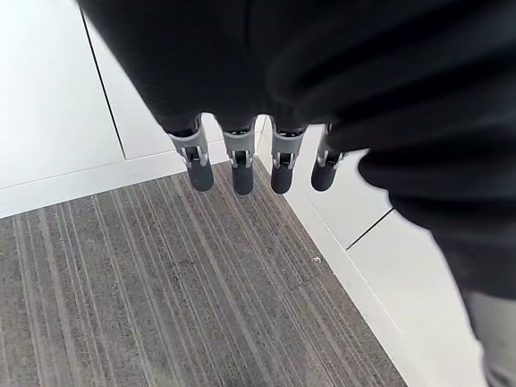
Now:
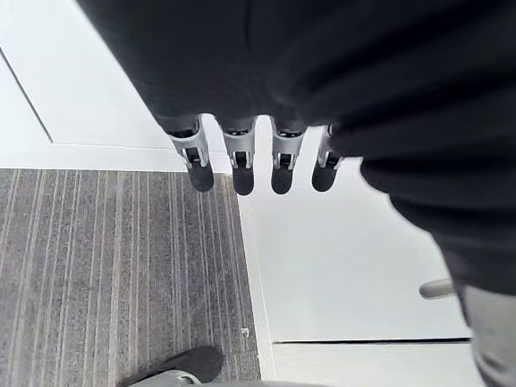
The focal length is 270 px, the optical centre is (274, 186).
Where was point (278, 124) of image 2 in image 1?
on the gripper
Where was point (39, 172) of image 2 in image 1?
[111, 192]
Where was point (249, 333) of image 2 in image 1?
[321, 260]
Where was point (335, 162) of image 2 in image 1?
on the gripper
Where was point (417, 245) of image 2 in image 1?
hidden
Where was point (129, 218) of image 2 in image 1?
[195, 206]
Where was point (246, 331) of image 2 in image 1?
[317, 259]
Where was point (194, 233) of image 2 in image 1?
[247, 204]
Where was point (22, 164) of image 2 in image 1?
[96, 189]
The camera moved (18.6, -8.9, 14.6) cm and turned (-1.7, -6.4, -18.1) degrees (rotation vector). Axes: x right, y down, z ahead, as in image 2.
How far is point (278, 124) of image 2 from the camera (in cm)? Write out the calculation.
In image 1: it moves with the camera, so can't triangulate
Estimated depth ≈ 11.1 cm
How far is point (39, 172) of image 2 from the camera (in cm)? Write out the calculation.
In image 1: (111, 192)
Lens distortion: small
With the camera's turn undone = (111, 192) rotated by (1.7, 6.4, 18.1) degrees = (156, 140)
Parallax in x = 156 - 39 = 117 px
Pixels from centre = 156 - 274 = -118 px
Depth = (focal length * move right - pixels from centre * move ahead) / parallax = (270 * 18.6 - (-118) * 14.6) / 117 = (5022 - (-1722.8)) / 117 = 6744.8 / 117 = 57.6 cm
